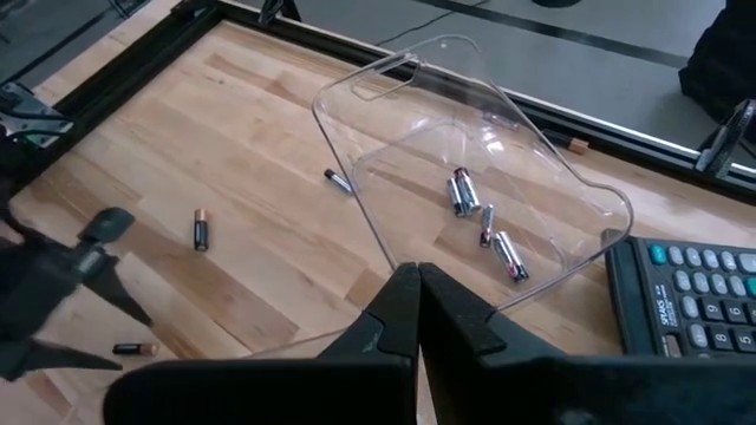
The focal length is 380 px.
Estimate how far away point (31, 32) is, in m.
2.536
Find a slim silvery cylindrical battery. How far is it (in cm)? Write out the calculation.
Position in the image: (504, 249)
Endpoints: (496, 233), (522, 280)
Size in pixels = √((522 - 496)² + (280 - 233)²) = 54 px
Physical size ≈ 5.0 cm
Distance from the camera = focal length · physical size / size in pixels = 380 · 5.0 / 54 = 35.2 cm
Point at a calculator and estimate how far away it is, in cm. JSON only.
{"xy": [680, 282], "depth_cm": 31.2}
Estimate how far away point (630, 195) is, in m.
0.385
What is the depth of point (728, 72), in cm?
136.6
